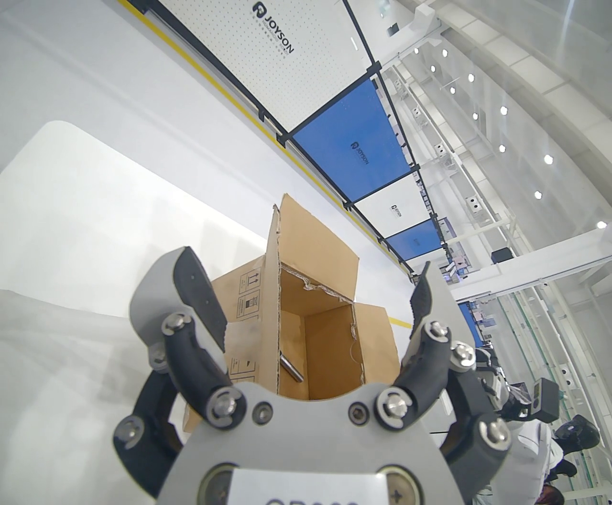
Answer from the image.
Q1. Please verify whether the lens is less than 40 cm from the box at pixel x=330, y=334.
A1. no

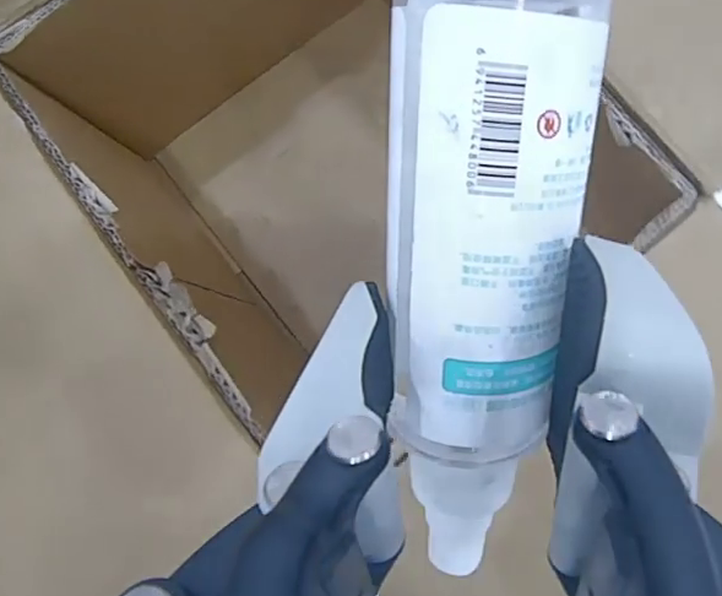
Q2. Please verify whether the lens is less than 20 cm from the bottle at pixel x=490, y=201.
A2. yes

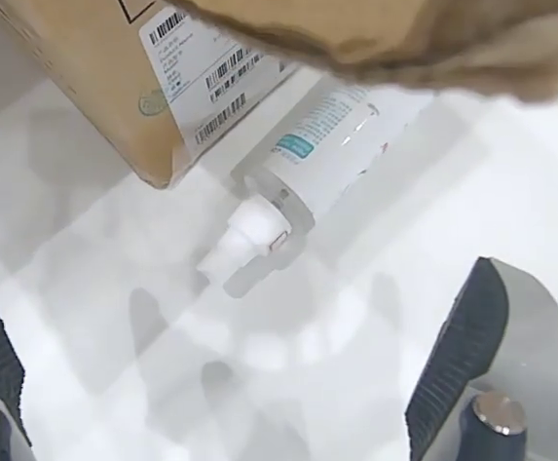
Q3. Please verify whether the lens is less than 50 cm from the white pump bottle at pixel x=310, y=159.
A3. yes

